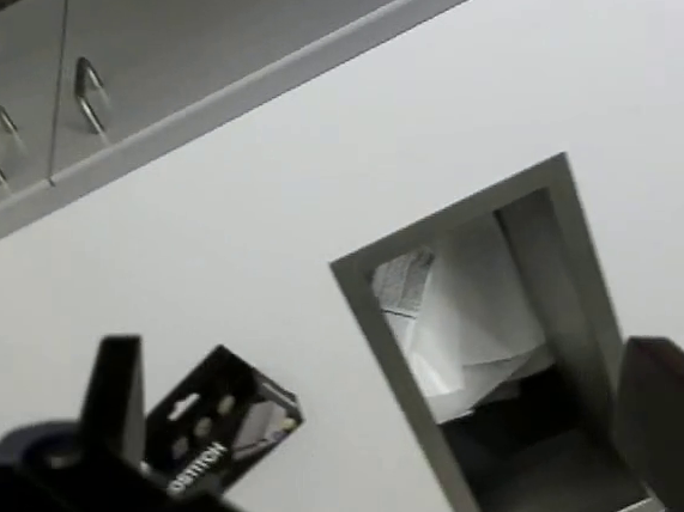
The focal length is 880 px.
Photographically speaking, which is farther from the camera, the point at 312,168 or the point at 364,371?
the point at 364,371

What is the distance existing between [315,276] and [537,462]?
0.355 meters

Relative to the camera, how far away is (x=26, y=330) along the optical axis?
1.824ft

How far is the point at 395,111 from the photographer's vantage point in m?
0.553

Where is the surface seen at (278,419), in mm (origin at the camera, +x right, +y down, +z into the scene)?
(-44, 113, 603)

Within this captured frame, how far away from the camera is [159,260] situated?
1.830 ft

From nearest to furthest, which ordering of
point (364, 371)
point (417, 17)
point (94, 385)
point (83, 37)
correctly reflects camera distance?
point (94, 385)
point (417, 17)
point (364, 371)
point (83, 37)

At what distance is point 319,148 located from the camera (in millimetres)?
551

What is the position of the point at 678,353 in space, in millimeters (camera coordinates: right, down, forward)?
(55, 16, 156)

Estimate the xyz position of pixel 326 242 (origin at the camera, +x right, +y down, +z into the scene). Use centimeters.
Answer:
(-1.1, -0.9, 58.4)

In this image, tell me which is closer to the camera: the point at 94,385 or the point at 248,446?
the point at 94,385

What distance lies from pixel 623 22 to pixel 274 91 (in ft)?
0.703

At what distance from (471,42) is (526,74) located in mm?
44

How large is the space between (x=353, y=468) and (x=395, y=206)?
22.2 cm

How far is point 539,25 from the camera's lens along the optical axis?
552mm

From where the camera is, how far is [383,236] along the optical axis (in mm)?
592

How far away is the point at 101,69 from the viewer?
0.734 meters

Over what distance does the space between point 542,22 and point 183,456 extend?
36.5 centimetres

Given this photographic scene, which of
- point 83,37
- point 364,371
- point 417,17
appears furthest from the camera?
point 83,37

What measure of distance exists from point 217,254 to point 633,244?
0.958 feet

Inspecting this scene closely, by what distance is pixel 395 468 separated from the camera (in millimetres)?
696

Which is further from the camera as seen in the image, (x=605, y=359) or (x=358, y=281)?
(x=605, y=359)

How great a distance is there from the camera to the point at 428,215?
23.34 inches
